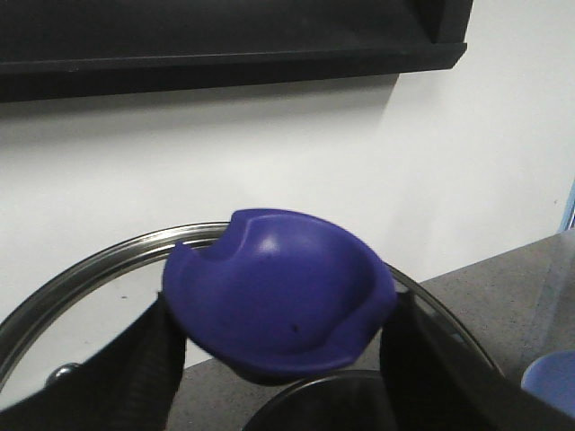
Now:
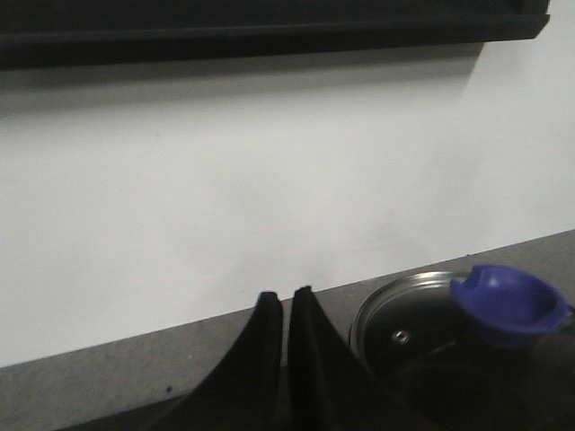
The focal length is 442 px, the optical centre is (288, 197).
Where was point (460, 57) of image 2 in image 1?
[374, 87]
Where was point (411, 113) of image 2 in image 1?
[324, 146]
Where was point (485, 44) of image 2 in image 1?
[400, 75]
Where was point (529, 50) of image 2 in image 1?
[449, 79]
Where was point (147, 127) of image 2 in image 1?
out of view
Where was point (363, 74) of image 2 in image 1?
[266, 105]
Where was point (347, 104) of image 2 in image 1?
[249, 138]
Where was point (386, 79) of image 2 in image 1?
[294, 110]
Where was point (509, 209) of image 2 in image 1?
[431, 241]
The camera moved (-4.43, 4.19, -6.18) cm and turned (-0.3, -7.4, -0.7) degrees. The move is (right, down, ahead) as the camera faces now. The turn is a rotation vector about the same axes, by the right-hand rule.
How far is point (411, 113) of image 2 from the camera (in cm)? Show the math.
Same point in image 1: (324, 146)
Lens distortion: small
Without the rotation = (324, 146) rotated by (0.3, 7.4, 0.7) degrees = (383, 143)
Disparity in y = 143 - 113 = 30 px
Pixels from centre = 143 - 197 = -54 px
Depth = (focal length * move down - pixels from centre * move ahead) / disparity = (442 * 4.19 - (-54) * (-6.18)) / 30 = (1851.98 - 333.72) / 30 = 1518.26 / 30 = 50.6 cm
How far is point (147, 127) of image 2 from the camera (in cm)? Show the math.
Same point in image 1: out of view, so can't triangulate
Depth ~ 39.8 cm
